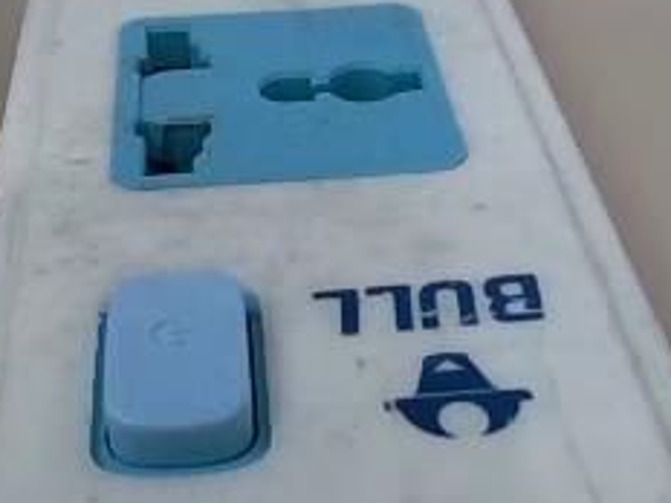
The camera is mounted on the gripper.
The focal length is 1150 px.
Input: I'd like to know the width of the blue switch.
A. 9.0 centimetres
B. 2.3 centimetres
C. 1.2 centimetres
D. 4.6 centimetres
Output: C
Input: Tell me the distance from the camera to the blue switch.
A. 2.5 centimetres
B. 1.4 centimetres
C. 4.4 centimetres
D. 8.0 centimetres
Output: D
